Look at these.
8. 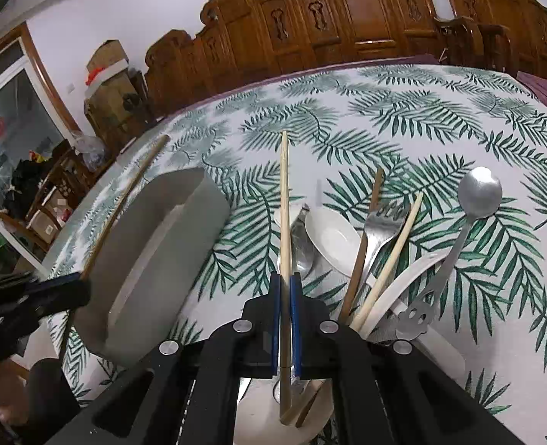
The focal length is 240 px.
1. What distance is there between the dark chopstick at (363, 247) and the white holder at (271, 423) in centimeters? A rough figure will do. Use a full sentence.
The direct distance between the dark chopstick at (363, 247) and the white holder at (271, 423) works out to 13 cm.
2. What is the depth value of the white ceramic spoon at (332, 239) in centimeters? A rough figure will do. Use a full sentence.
Seen from the camera, the white ceramic spoon at (332, 239) lies at a depth of 17 cm.
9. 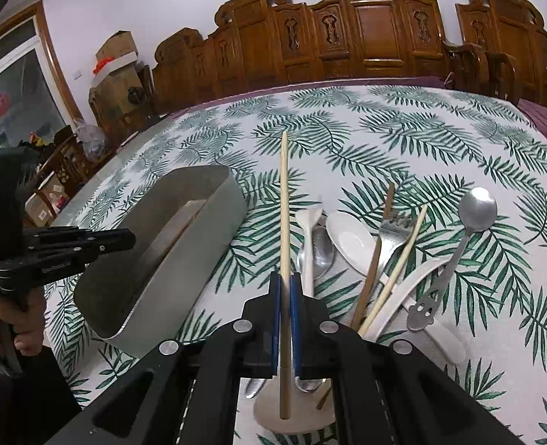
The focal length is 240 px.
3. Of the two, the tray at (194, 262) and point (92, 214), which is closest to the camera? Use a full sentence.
Checking the tray at (194, 262) against point (92, 214), the one with less depth is the tray at (194, 262).
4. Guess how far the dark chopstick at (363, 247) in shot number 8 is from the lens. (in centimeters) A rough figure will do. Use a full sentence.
The scene depth at the dark chopstick at (363, 247) in shot number 8 is 15 cm.
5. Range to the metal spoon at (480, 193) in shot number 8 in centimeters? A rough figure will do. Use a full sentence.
From the look of it, the metal spoon at (480, 193) in shot number 8 is 13 cm from the camera.
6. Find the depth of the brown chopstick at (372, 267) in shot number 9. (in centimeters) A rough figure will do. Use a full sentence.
The distance from the camera to the brown chopstick at (372, 267) in shot number 9 is 16 cm.
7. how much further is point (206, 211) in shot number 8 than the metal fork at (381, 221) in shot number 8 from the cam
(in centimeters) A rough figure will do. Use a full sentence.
Measured from the camera, point (206, 211) in shot number 8 sits behind the metal fork at (381, 221) in shot number 8 by 6 cm.
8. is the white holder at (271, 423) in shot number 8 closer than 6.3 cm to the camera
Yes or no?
no
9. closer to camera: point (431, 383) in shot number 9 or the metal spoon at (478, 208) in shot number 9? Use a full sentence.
Comparing how far point (431, 383) in shot number 9 and the metal spoon at (478, 208) in shot number 9 are from the camera, the nearer is point (431, 383) in shot number 9.
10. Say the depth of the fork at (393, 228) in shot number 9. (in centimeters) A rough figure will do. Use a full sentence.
In camera coordinates, the fork at (393, 228) in shot number 9 has a depth of 17 cm.
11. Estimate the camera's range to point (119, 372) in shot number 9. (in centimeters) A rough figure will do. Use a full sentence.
The distance between the lens and point (119, 372) in shot number 9 is 16 cm.
